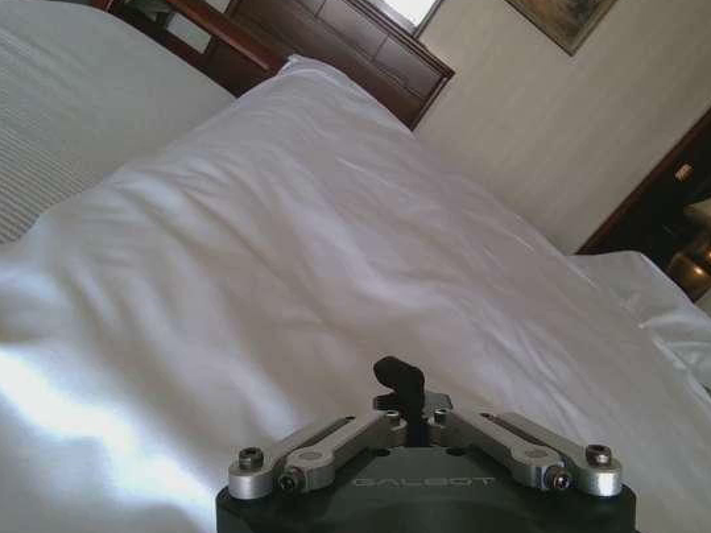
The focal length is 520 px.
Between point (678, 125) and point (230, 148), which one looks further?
point (678, 125)

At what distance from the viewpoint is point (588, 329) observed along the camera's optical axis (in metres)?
0.769

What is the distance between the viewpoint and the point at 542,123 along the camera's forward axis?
331.7 cm

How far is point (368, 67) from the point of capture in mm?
2797

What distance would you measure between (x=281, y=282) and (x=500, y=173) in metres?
3.347

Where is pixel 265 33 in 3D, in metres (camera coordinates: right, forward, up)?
(-0.458, 2.744, 1.200)

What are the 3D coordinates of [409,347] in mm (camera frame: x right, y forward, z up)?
(39, 369, -58)

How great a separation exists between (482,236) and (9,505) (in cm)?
75.7

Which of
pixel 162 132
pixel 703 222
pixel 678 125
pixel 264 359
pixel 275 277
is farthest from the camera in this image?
pixel 678 125

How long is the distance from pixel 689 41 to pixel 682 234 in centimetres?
119.7

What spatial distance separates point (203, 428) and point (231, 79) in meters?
2.902

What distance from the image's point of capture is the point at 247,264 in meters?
0.308

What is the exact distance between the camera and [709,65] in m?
3.146

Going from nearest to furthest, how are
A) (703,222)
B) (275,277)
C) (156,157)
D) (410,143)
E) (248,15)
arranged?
(275,277) < (156,157) < (410,143) < (703,222) < (248,15)

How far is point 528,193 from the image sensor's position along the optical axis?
11.473 ft

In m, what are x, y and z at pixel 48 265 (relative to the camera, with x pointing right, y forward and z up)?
(-0.132, 0.230, 0.000)

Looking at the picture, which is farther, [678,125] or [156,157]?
[678,125]

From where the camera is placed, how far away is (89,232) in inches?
10.45

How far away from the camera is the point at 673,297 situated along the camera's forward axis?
129.8 cm

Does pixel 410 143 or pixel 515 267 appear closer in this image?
pixel 515 267

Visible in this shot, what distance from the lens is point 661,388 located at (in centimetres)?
74.5

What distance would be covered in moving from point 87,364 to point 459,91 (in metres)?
3.353

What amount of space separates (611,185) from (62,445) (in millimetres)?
3808
